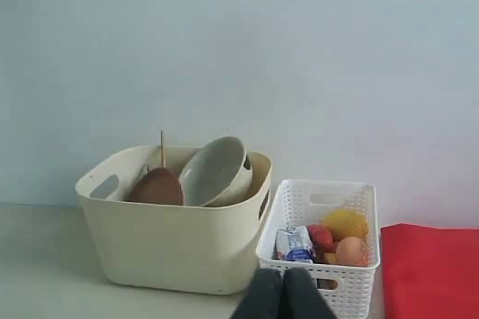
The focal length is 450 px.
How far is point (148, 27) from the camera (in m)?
0.651
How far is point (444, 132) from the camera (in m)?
0.643
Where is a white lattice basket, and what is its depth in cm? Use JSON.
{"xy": [302, 203], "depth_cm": 71.9}
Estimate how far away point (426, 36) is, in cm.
58.8
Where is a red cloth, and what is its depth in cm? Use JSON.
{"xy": [478, 301], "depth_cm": 56.4}
